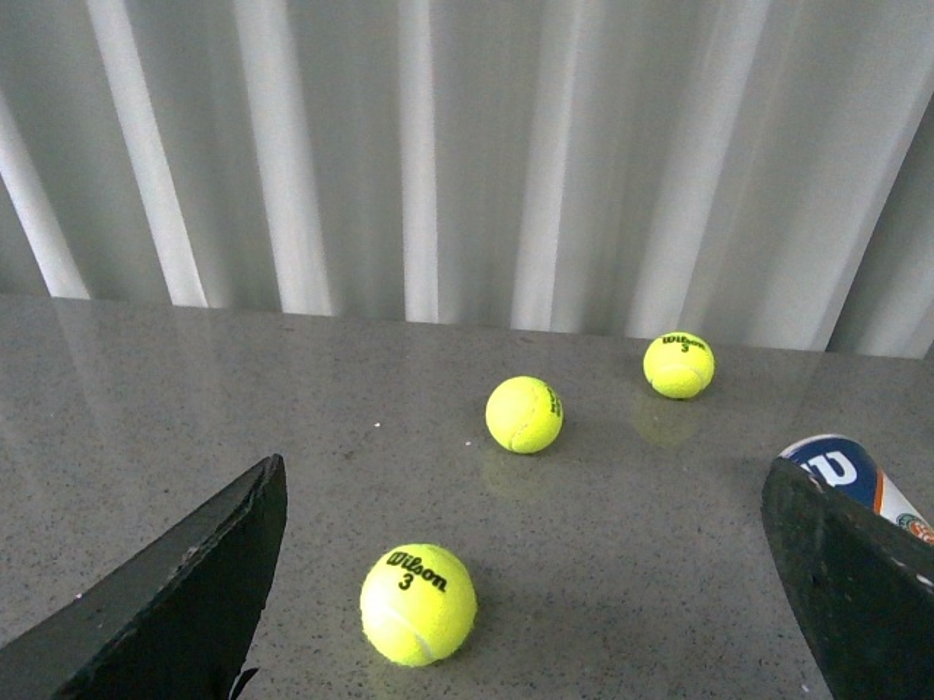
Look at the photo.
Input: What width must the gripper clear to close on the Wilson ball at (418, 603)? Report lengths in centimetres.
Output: approximately 6.9 centimetres
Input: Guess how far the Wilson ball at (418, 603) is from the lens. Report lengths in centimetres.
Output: approximately 31.8 centimetres
